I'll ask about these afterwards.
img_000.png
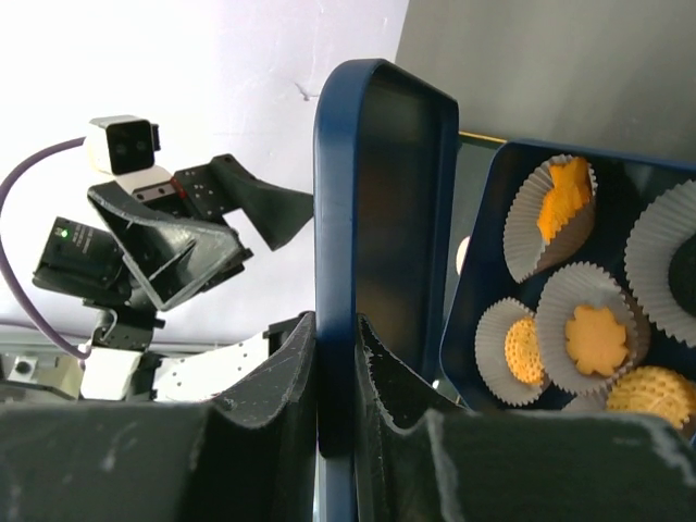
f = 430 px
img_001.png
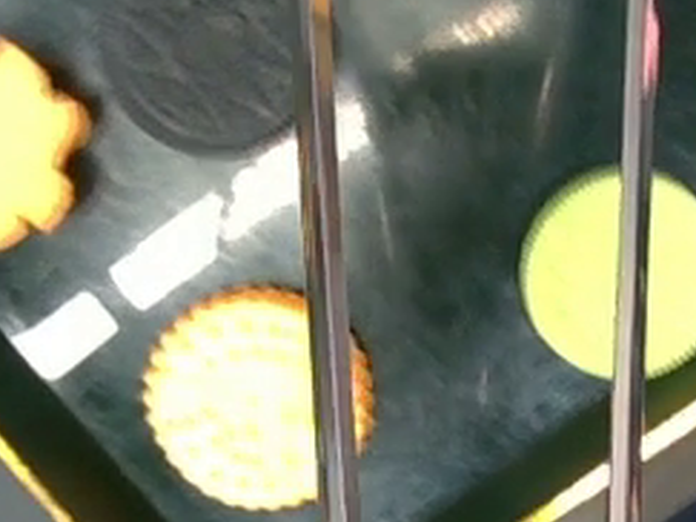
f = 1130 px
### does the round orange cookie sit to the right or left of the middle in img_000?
Right.

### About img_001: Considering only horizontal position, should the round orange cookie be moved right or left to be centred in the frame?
Right.

